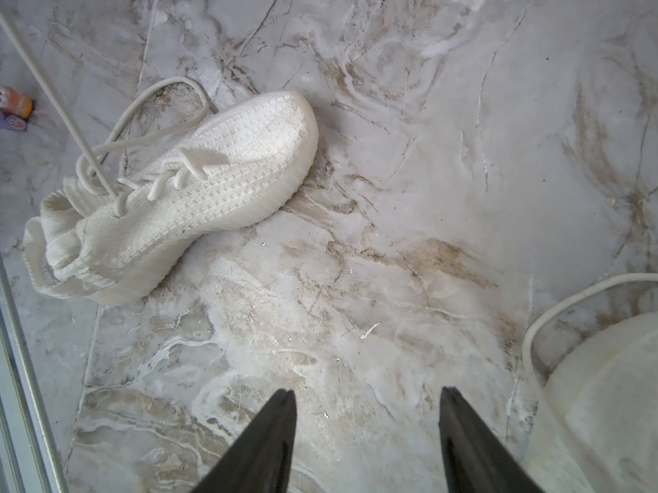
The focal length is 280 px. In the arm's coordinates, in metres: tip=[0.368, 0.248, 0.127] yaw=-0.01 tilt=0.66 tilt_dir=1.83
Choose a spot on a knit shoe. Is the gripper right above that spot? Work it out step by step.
Knit shoe: at (111, 237)
Going straight down, the gripper lands at: (399, 345)
Offset right in the image ≈ -0.190 m
Offset up in the image ≈ 0.069 m
Image right, in the arm's axes = (cos(yaw), sin(yaw)) = (cos(-0.01), sin(-0.01)) = (1.000, -0.010)
Image up, in the arm's axes = (-sin(yaw), cos(yaw)) = (0.010, 1.000)
Move = offset right · image right + offset up · image up = -0.190 · (1.000, -0.010) + 0.069 · (0.010, 1.000) = (-0.189, 0.071) m
Target = tip + move = (0.368, 0.248) + (-0.189, 0.071) = (0.179, 0.319) m
Distance to move = √((-0.189)² + 0.071²) = 0.202 m
Lined up (within 0.02 m)? 0.202 ≥ 0.02, so no
